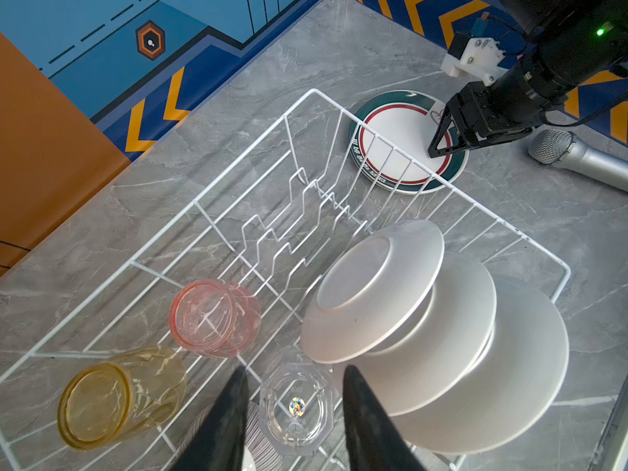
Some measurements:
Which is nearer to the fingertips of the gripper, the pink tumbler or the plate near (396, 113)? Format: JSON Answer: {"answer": "pink tumbler"}
